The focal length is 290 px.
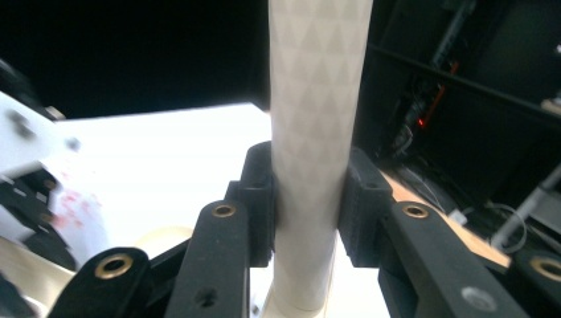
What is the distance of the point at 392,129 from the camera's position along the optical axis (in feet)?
5.677

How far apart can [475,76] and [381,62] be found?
2.203 feet

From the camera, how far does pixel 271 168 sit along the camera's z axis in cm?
8.9

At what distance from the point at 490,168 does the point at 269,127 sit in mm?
1478

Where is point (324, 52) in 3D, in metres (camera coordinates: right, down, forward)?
(0.010, -0.024, 0.064)

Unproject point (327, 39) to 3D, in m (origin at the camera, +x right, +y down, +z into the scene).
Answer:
(0.010, -0.026, 0.063)

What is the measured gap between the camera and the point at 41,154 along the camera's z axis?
0.463 feet

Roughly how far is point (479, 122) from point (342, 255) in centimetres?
160.7

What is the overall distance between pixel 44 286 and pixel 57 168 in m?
0.142

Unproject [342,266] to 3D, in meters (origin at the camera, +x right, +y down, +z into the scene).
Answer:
(0.058, 0.102, 0.271)

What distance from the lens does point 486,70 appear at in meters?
1.593

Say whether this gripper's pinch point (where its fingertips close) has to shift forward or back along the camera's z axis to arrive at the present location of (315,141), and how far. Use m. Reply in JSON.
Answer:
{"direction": "back", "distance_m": 0.037}

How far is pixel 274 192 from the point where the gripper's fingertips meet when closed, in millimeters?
24

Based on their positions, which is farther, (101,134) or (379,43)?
(379,43)

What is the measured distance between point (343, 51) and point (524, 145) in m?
1.681

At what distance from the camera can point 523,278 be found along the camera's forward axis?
0.057 meters

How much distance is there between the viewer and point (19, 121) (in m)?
0.133

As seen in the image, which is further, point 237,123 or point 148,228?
point 237,123

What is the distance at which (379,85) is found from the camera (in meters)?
1.450

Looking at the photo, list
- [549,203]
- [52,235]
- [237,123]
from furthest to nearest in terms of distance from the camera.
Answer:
1. [549,203]
2. [237,123]
3. [52,235]

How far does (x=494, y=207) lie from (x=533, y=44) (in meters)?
0.824

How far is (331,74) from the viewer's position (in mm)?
67

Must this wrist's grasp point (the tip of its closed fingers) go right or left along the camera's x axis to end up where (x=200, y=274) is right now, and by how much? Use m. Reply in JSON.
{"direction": "left", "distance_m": 0.023}

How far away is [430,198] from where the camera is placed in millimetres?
1730

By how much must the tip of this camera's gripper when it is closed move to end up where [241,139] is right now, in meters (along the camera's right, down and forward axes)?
(-0.066, -0.035, 0.317)

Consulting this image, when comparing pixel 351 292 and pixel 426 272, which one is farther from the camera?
pixel 351 292

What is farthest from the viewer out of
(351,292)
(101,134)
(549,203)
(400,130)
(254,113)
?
(400,130)
